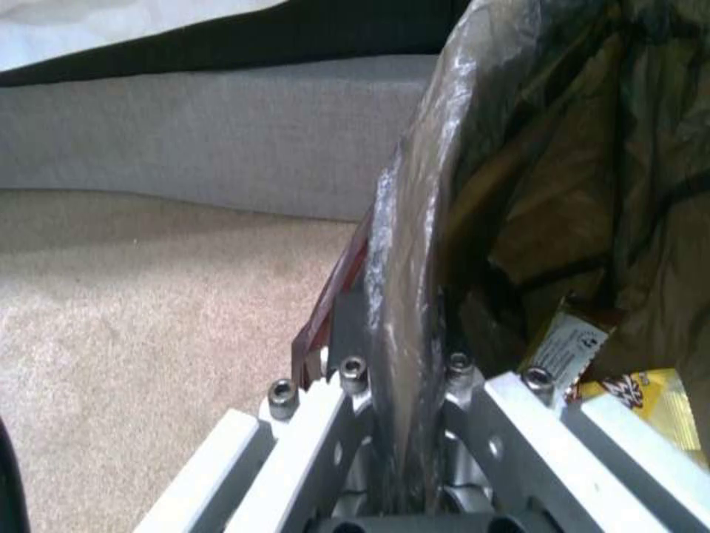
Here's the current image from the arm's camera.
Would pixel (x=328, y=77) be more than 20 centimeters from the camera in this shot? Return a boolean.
true
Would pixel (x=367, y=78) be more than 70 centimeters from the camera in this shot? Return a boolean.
false
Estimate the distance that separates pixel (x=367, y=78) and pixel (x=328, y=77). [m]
Best guess: 0.051 meters.
